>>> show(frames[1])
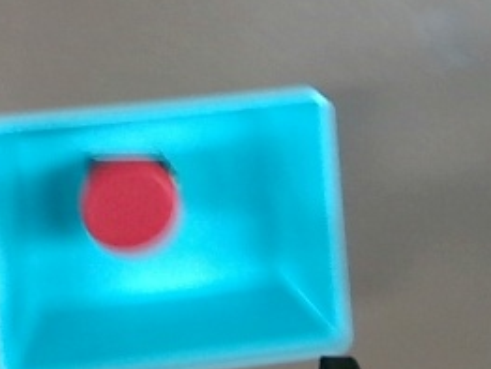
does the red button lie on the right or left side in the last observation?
left
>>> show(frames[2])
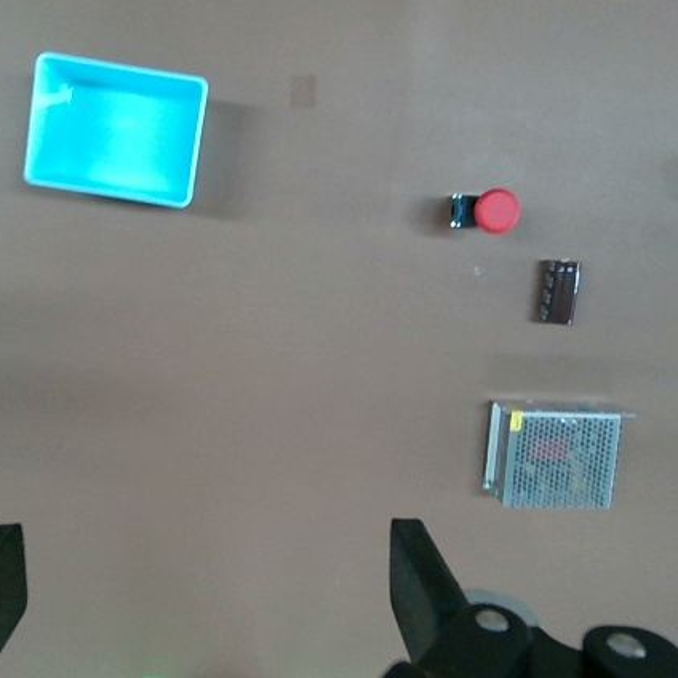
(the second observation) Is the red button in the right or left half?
right
